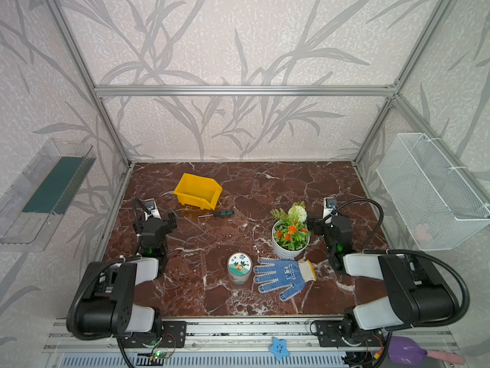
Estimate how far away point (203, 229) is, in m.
0.994
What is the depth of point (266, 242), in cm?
95.6
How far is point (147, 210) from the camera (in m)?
0.765
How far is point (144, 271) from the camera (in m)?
0.591
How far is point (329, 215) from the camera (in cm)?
80.4
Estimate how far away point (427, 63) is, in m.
0.841
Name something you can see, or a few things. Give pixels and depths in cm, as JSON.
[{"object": "green black screwdriver", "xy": [224, 213], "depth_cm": 101.9}, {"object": "round tin with lid", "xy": [239, 264], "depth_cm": 81.1}, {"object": "yellow plastic bin", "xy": [191, 190], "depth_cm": 109.2}, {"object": "potted artificial flower plant", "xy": [291, 237], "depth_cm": 77.5}, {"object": "white wire mesh basket", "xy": [445, 212], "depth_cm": 62.7}, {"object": "blue dotted work glove", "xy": [279, 274], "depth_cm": 87.4}]
